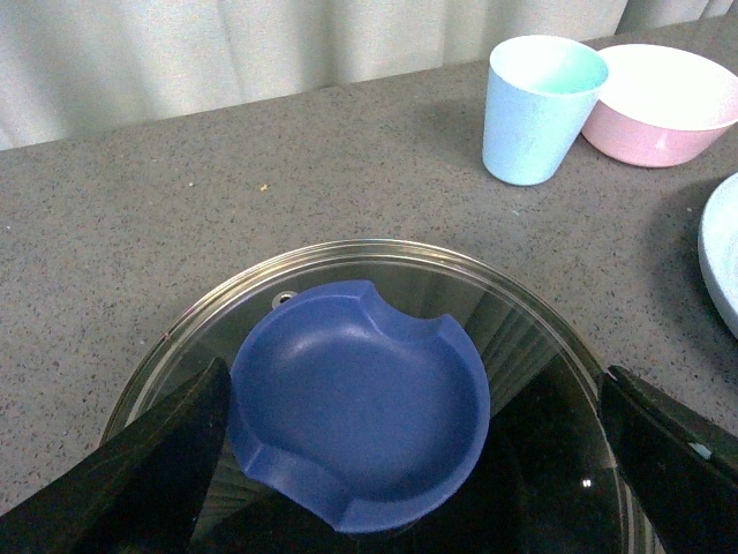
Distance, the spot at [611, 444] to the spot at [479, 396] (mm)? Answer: 29 mm
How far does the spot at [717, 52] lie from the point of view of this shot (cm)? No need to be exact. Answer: 48 cm
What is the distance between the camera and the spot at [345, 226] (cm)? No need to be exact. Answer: 32 cm
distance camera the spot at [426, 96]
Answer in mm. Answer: 427 mm
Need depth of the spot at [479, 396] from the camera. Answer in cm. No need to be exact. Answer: 10 cm
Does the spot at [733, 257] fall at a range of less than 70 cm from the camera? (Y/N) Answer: Y
